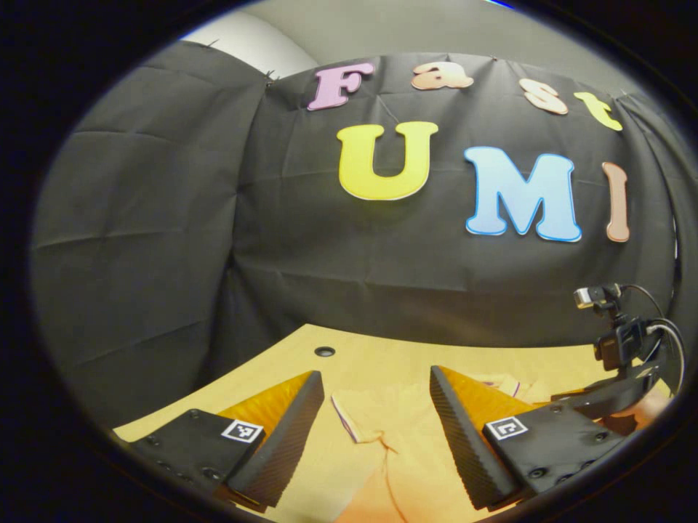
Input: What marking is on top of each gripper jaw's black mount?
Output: Each one has a small black-and-white square marker on it.
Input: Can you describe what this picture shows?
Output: A fisheye view shows two gripper jaws over a light wooden table, with colourful letters reading "Fast UMI" on a black cloth backdrop behind it.
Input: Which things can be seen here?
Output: There are two gripper jaws, a light wooden table, a black backdrop, colourful letters, and a black device with cables on the right.
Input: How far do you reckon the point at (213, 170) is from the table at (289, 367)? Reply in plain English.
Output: The distance is about 96.2 cm.
